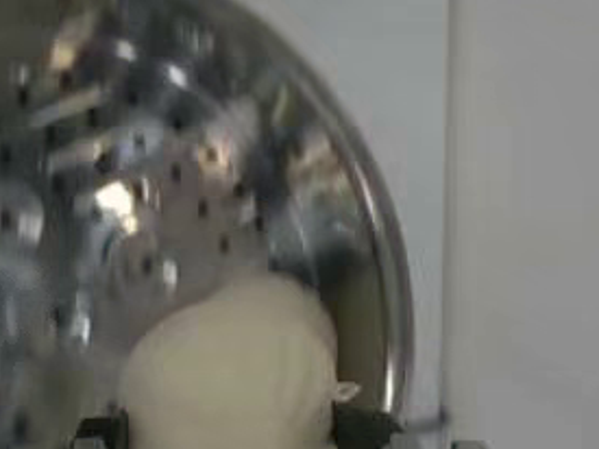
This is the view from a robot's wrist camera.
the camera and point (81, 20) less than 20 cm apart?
no
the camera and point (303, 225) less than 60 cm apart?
yes
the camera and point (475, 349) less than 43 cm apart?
no
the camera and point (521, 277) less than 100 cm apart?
yes
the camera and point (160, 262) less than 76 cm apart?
yes
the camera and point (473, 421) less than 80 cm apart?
yes
